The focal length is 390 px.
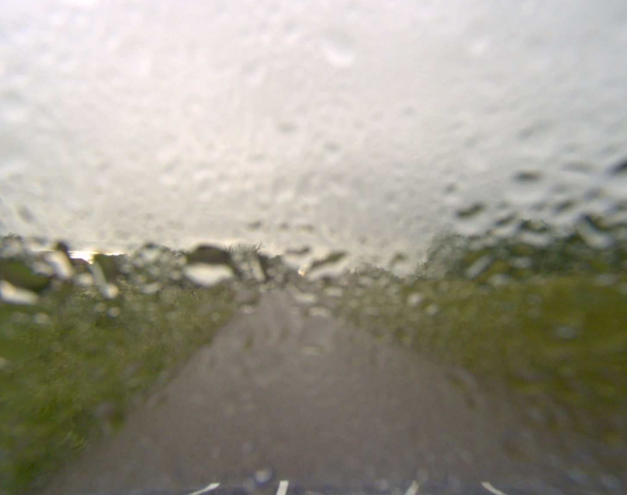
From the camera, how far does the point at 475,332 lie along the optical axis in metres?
7.95

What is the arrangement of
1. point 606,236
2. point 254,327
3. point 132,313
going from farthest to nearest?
point 606,236, point 254,327, point 132,313

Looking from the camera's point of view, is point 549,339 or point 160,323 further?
point 160,323

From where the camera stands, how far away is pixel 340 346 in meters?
10.3

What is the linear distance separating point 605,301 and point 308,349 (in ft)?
19.7

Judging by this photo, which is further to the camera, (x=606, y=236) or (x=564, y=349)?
(x=606, y=236)

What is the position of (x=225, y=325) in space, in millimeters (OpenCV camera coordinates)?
(-3500, 3090, 15001)

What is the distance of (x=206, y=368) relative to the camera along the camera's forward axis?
7787mm

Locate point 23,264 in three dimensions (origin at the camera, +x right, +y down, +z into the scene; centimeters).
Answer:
(-3599, 215, 4608)

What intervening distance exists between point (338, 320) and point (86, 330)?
11.2m

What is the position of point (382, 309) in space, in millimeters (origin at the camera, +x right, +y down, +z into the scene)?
(2856, 2683, 16889)

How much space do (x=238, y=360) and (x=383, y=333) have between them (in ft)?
19.2

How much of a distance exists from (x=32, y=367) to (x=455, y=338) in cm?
784

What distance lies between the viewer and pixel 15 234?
47843 millimetres

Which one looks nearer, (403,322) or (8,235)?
(403,322)

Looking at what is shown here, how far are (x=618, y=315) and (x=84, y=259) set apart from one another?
248 ft

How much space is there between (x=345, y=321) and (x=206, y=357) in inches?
346

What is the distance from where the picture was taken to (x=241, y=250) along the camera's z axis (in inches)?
2456

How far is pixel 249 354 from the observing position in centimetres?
932

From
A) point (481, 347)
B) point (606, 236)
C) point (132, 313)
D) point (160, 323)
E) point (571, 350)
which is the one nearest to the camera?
point (571, 350)

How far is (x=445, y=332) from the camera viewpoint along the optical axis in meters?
8.46

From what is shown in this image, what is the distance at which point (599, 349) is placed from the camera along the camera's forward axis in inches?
208

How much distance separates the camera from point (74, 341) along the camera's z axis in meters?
7.21
